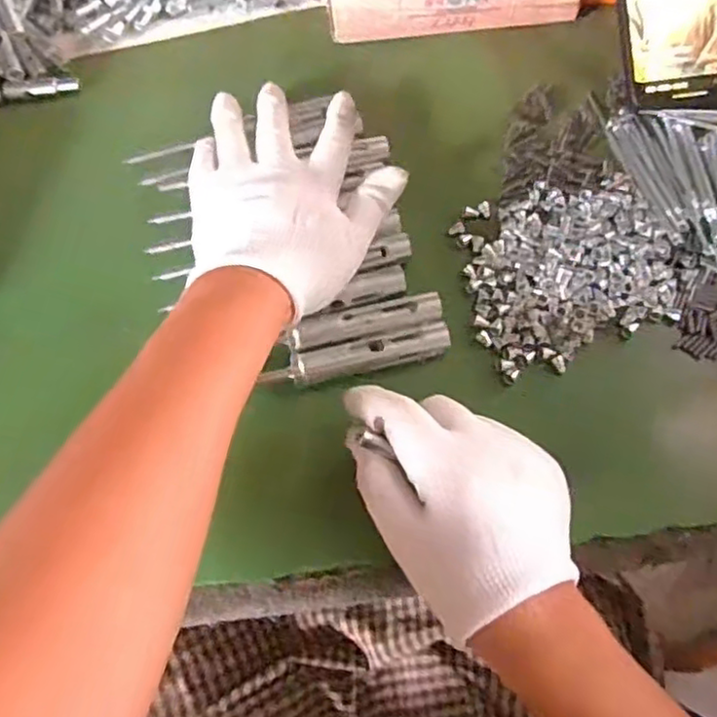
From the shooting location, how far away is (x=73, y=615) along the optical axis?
0.821ft

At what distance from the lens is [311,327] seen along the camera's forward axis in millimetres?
373

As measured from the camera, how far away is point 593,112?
422 mm

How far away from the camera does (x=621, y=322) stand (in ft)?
1.228

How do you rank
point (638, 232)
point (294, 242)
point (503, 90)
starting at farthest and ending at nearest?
point (503, 90) → point (638, 232) → point (294, 242)

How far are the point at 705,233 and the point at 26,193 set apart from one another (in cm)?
42.5

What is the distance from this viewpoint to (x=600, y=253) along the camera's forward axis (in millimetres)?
386

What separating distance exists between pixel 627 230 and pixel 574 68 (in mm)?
128

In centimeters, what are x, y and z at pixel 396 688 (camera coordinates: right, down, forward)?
(2.8, 22.8, 49.0)

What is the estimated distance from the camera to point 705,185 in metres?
0.396

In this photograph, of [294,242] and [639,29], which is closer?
[294,242]

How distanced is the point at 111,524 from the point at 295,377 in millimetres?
126

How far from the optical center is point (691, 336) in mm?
368

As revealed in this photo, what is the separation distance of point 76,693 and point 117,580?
1.45 inches

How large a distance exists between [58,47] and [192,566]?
1.247 ft

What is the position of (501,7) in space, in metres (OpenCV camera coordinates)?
(0.097, -0.238, 0.429)

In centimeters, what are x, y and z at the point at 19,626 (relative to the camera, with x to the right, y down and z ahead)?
(-11.4, 8.9, 24.0)

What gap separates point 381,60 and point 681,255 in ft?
0.783

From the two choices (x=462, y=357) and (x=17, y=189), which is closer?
(x=462, y=357)

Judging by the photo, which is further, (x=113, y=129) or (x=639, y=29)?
(x=113, y=129)

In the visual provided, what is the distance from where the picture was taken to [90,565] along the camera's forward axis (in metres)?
0.258

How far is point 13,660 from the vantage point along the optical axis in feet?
0.774

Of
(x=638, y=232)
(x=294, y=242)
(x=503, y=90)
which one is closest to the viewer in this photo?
(x=294, y=242)
